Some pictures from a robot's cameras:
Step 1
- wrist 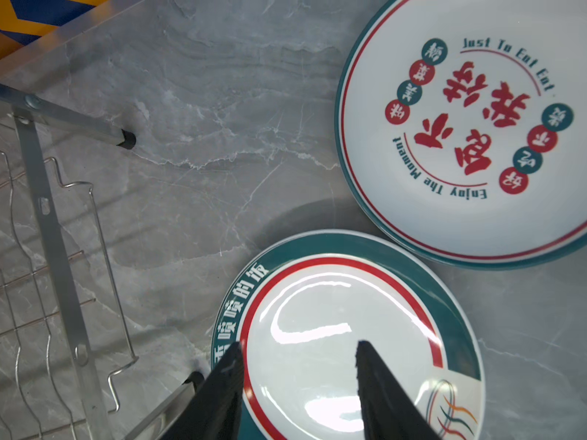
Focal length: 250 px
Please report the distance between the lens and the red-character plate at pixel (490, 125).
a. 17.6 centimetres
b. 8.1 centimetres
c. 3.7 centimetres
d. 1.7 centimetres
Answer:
a
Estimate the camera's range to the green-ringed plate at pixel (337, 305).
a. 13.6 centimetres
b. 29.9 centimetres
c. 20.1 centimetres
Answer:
c
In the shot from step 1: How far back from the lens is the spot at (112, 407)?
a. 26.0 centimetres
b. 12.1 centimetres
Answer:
a
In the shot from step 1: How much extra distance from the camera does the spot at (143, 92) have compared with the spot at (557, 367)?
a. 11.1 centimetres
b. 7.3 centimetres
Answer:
b
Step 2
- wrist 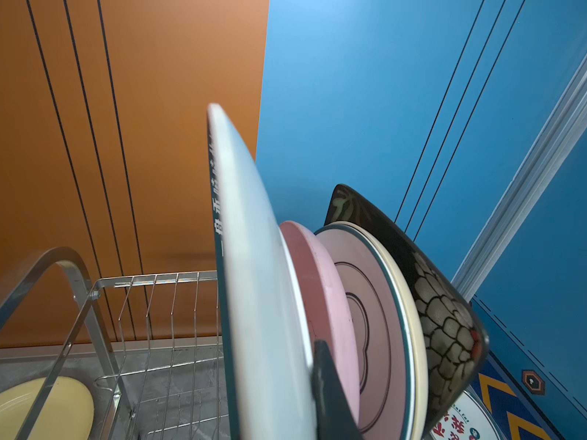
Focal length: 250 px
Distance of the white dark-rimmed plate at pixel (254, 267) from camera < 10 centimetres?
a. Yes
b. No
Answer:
a
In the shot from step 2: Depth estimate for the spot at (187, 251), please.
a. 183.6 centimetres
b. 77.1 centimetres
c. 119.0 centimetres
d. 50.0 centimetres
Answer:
d
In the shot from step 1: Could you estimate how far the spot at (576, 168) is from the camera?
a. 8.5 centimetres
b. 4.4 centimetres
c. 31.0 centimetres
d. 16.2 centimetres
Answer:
d
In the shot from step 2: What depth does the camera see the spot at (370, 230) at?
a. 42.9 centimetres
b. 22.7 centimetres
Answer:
b
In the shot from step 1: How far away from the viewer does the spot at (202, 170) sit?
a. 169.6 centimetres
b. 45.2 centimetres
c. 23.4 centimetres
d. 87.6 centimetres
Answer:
c
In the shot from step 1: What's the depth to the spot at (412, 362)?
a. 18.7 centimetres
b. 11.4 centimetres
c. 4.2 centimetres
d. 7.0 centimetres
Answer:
a
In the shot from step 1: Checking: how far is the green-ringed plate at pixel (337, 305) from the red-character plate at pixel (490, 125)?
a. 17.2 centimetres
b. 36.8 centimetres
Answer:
a
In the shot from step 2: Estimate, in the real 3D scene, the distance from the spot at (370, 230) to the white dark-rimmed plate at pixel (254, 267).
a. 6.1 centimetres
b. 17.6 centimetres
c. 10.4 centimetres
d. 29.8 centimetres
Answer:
b
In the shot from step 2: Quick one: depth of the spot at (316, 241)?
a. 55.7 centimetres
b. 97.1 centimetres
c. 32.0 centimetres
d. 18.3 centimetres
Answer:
d
